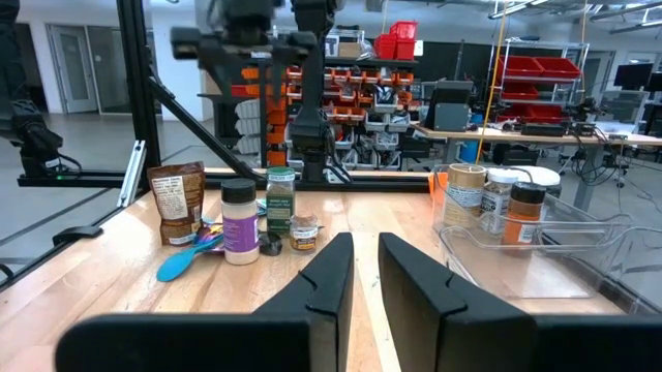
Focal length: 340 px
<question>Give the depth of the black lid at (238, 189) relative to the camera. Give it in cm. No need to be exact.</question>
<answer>Around 42 cm.</answer>
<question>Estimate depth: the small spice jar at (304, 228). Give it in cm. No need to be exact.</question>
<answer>Around 47 cm.</answer>
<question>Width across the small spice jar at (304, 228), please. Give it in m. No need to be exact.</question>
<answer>Around 0.04 m.</answer>
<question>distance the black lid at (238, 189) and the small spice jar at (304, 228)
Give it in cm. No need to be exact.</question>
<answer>Around 11 cm.</answer>
